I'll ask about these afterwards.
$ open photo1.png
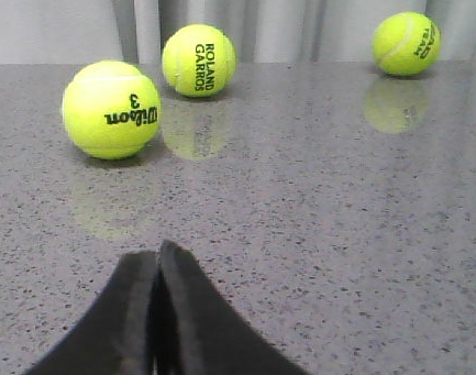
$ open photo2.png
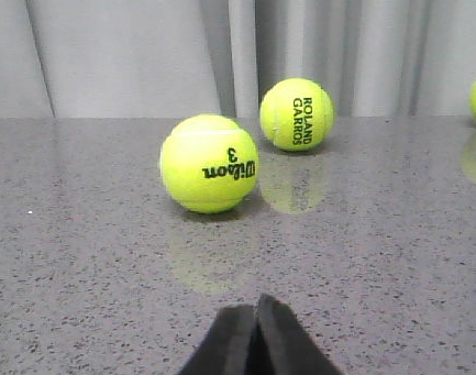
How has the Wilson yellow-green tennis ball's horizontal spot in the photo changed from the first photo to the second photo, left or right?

right

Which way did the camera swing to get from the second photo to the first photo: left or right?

right

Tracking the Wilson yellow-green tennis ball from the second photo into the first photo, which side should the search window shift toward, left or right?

left

